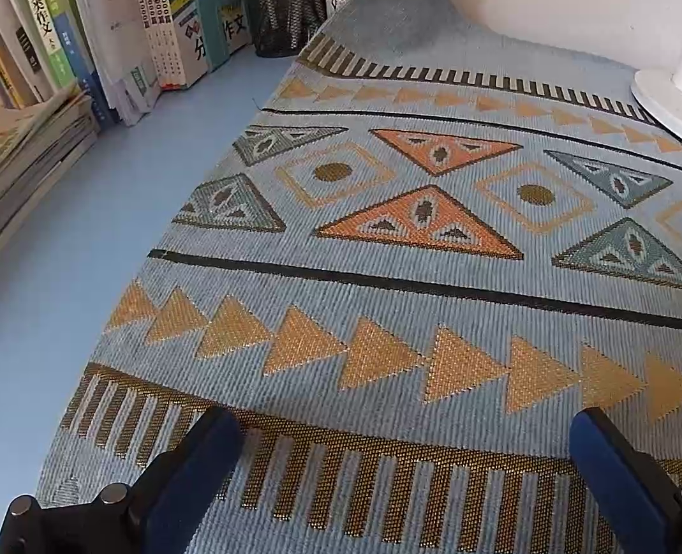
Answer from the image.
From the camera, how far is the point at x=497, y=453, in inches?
3.9 in
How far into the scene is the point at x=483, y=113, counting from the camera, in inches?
8.6 in
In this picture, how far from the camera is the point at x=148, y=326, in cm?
14.5 cm
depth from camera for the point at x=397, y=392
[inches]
4.6 in
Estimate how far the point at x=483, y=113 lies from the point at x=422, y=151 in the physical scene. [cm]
6.2 cm
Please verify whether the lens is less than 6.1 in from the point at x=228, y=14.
no
